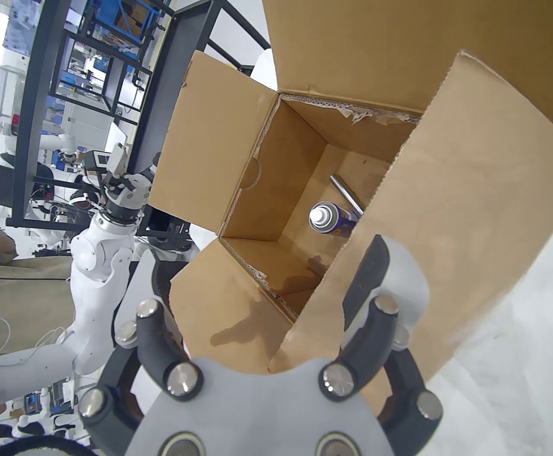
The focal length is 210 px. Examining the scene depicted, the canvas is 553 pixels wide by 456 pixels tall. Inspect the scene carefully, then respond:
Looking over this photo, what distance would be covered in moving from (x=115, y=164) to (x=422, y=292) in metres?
0.414

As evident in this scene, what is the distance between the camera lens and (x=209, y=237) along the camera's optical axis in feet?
2.094

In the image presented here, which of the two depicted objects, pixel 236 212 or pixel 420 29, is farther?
pixel 236 212

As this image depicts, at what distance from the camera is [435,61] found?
0.131 meters

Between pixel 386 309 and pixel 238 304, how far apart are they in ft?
0.729

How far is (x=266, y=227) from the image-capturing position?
1.345ft

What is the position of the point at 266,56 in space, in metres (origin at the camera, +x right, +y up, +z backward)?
(-0.008, 0.464, -0.529)

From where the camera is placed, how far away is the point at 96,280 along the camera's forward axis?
16.52 inches

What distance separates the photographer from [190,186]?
0.313 meters

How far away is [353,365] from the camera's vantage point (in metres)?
0.064

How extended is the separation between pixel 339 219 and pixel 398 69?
16.3cm

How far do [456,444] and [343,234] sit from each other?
31.7 cm

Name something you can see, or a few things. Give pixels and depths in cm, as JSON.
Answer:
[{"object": "open cardboard box", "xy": [225, 142], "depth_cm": 29.6}]

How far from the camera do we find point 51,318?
2.048 feet

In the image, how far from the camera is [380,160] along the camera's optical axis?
1.074 ft

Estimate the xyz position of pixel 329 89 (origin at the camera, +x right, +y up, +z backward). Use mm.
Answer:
(64, 148, -211)

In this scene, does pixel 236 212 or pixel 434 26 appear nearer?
pixel 434 26

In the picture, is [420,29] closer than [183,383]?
No
